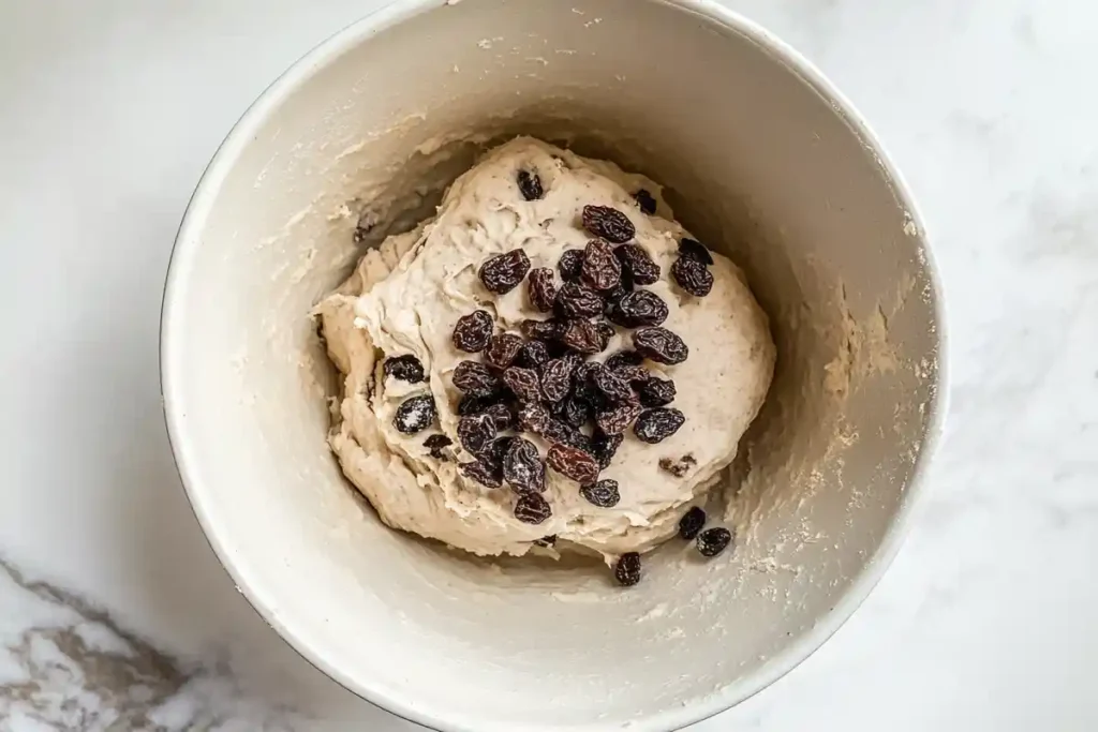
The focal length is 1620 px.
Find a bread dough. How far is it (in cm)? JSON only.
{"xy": [453, 288], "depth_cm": 49.5}
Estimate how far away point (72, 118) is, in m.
0.53
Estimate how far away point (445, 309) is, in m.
0.49
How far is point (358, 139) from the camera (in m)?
0.48
